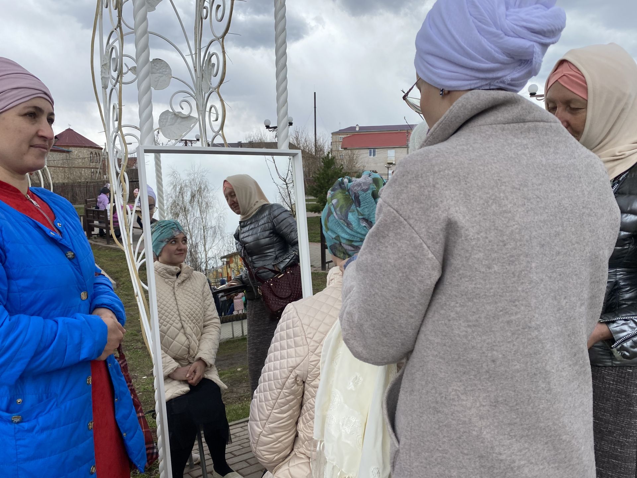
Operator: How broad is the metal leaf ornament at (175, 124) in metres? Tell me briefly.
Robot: I'd put it at 0.15 m.
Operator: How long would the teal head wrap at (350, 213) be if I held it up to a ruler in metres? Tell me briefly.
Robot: 0.28 m end to end.
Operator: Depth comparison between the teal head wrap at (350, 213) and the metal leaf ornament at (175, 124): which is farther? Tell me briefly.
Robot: The metal leaf ornament is further.
